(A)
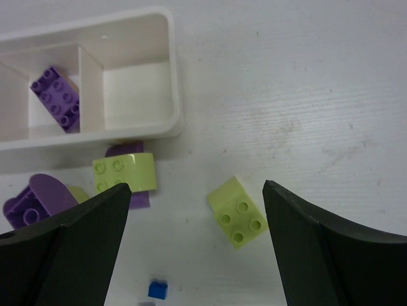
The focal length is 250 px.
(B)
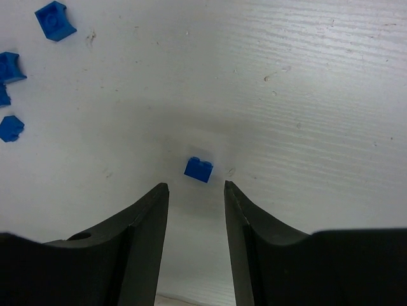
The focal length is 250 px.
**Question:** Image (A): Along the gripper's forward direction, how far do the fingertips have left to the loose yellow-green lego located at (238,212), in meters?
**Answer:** 0.006

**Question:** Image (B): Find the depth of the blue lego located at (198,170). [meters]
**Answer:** 0.157

